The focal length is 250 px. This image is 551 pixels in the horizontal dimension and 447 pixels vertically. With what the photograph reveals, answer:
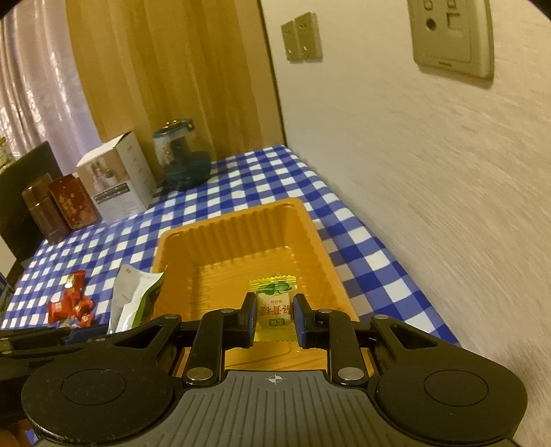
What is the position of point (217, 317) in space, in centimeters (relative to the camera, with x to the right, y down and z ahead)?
(-2.0, 2.9, 8.9)

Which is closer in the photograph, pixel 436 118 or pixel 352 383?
pixel 352 383

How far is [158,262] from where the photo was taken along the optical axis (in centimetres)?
31.4

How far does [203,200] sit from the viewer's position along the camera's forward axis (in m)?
0.550

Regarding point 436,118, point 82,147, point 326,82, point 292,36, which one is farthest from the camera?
point 82,147

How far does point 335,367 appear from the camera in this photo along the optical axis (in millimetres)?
60

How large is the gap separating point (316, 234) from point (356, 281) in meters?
0.081

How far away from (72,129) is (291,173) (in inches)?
58.38

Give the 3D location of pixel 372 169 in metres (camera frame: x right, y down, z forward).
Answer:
(0.134, -0.095, 0.324)

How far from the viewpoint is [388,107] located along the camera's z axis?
0.238m

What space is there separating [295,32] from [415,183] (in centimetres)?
35.9

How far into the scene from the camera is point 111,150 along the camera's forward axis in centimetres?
46.4

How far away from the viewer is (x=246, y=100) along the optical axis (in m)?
0.619

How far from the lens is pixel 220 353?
67mm

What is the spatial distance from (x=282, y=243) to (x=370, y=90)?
9.80 inches

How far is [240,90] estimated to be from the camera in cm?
59.7

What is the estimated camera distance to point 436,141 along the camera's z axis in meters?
0.190

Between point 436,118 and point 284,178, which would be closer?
point 436,118

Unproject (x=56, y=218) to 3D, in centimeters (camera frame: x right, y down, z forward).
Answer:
(-62.3, -5.8, 54.2)

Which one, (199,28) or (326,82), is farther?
(199,28)

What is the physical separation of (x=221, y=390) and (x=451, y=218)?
0.790 feet

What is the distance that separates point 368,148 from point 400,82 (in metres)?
0.121

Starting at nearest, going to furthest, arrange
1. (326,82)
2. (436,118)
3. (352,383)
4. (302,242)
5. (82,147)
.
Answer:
(352,383) → (436,118) → (302,242) → (326,82) → (82,147)
